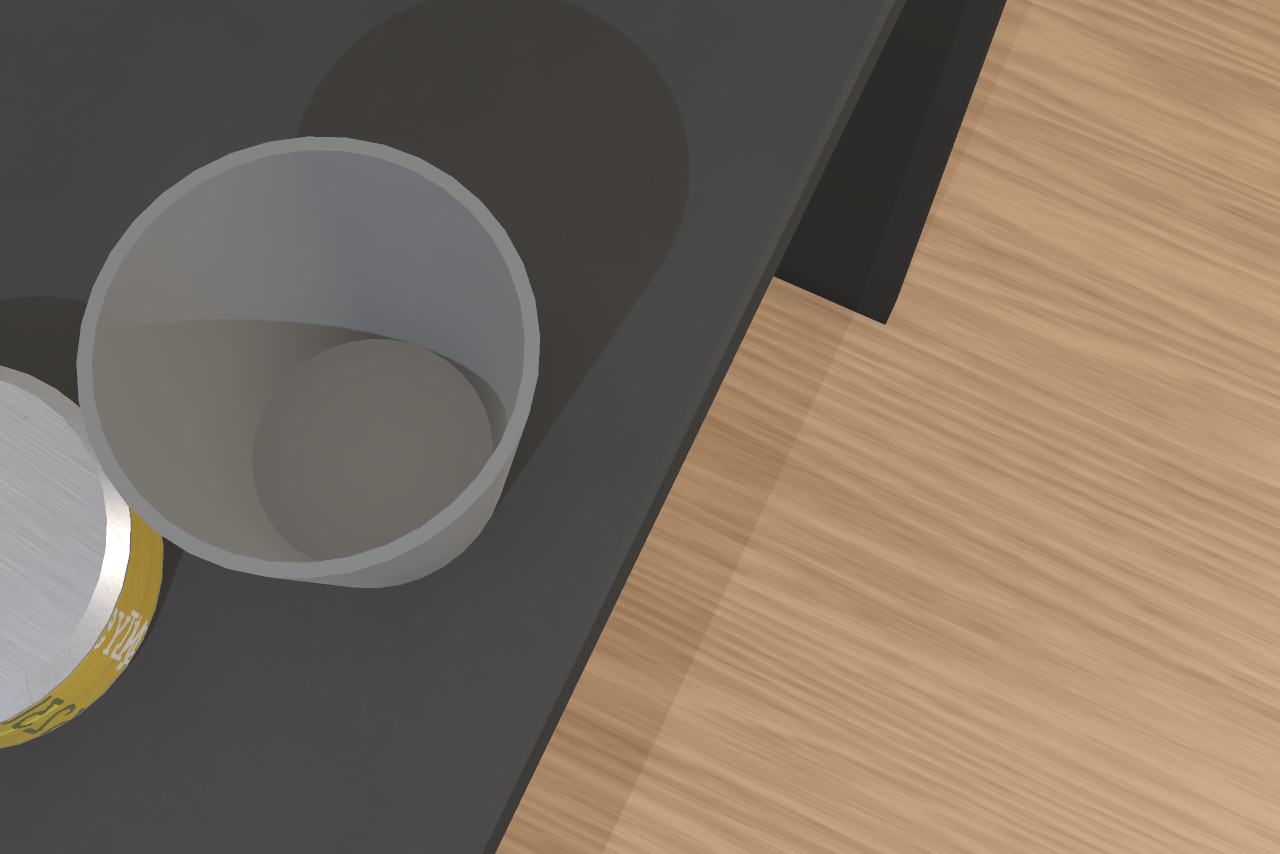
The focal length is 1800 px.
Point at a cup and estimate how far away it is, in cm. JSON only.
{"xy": [312, 363], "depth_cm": 43.3}
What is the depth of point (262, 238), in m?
0.385
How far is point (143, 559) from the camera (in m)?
0.404
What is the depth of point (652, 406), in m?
0.433
